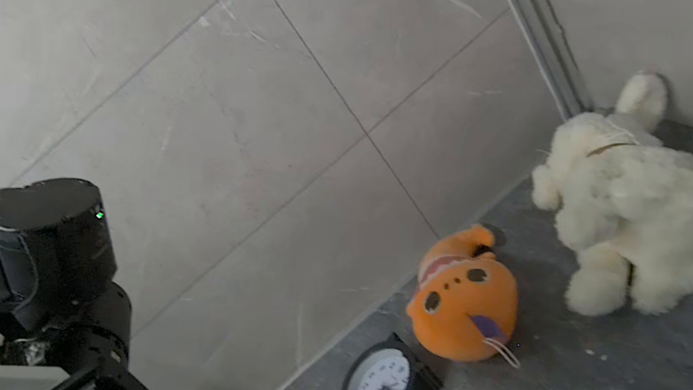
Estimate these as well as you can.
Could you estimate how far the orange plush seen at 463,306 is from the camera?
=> 0.518 m.
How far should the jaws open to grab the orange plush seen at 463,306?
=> 0.104 m.
